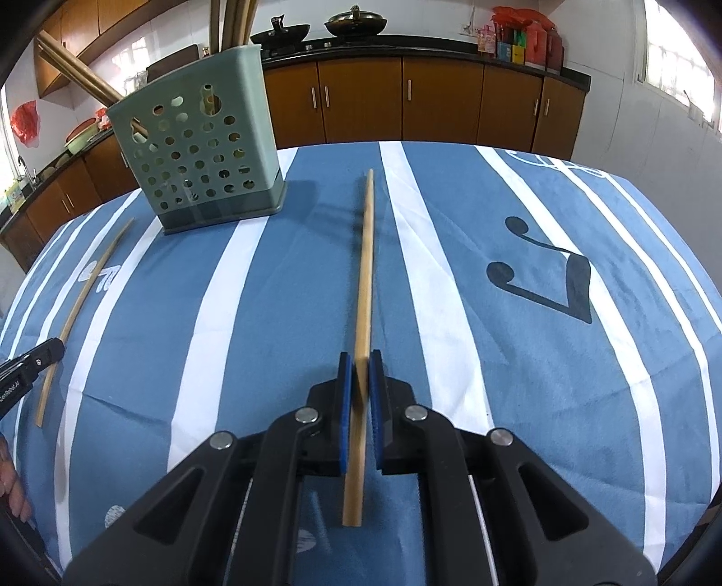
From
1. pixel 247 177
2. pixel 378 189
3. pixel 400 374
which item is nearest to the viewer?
pixel 400 374

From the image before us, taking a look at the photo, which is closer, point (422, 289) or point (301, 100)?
point (422, 289)

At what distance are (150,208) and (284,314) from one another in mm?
279

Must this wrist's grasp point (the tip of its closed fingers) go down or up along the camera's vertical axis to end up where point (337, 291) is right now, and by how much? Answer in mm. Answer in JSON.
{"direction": "up", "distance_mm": 38}

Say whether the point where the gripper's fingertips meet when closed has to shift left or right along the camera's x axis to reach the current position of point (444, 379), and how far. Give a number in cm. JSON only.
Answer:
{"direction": "right", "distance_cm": 3.9}

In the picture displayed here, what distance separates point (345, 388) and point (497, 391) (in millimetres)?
76

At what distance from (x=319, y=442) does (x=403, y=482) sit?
5.2 centimetres

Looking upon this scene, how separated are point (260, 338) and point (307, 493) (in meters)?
0.084

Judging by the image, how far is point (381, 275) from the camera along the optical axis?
0.167 meters

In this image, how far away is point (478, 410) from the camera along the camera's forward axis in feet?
0.363

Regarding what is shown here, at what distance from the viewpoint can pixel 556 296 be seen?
0.148 metres

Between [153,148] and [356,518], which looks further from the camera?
[153,148]

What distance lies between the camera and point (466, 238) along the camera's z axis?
0.187 m

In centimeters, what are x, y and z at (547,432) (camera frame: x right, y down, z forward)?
(9.0, 6.7, 9.8)

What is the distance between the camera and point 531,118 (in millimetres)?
1075

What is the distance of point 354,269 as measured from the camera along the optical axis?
17.1 centimetres

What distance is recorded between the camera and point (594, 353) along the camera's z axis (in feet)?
0.393

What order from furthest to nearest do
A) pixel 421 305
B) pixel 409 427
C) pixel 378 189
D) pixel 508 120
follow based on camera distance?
pixel 508 120
pixel 378 189
pixel 421 305
pixel 409 427

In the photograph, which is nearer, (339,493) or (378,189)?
(339,493)

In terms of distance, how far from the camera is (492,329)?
138mm

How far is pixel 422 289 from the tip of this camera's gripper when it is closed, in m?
0.060

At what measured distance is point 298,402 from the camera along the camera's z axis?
11.9 cm

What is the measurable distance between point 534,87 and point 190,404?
172.6 cm

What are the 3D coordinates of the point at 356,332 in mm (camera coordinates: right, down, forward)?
(-2, 19, 137)

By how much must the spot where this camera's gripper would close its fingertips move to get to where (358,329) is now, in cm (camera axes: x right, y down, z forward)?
(-0.2, -1.9, 0.7)

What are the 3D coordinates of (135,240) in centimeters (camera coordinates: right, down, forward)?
(-24.1, -5.7, 22.2)
